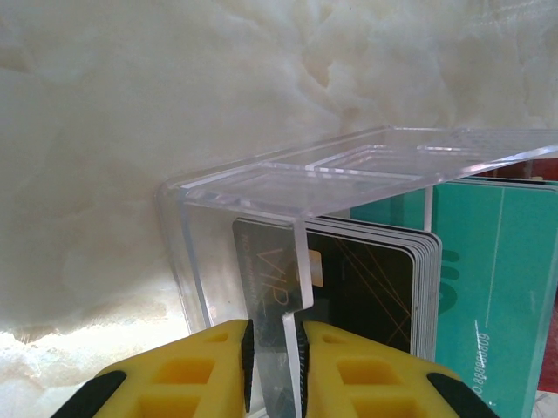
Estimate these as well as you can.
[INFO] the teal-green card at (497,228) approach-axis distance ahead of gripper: 10 mm
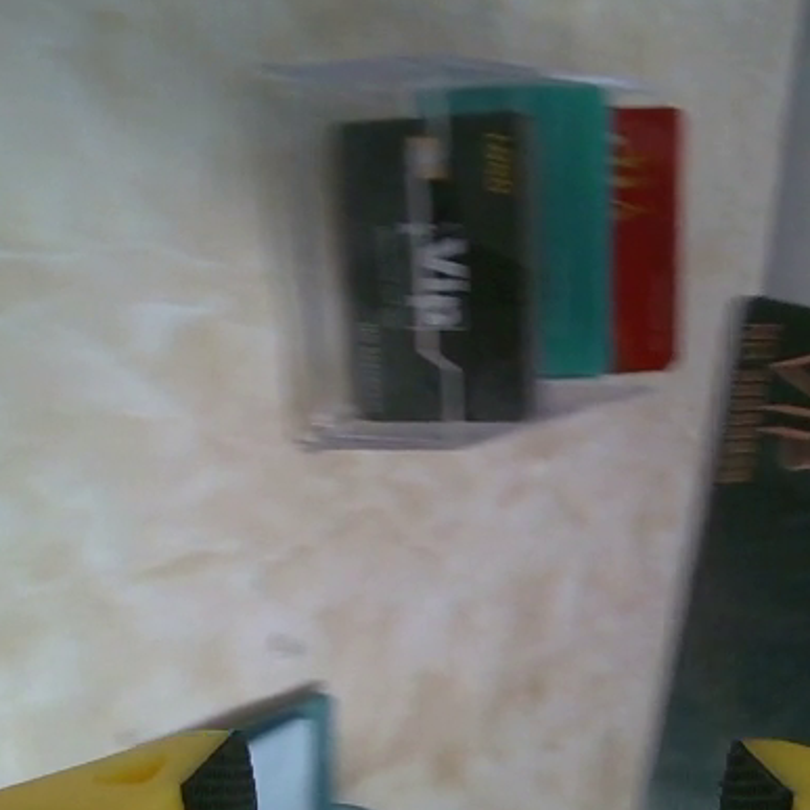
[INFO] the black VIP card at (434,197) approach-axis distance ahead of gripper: 173 mm
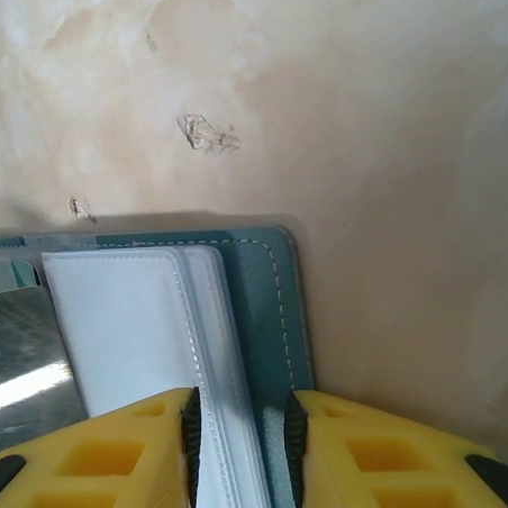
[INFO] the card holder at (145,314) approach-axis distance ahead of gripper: 19 mm
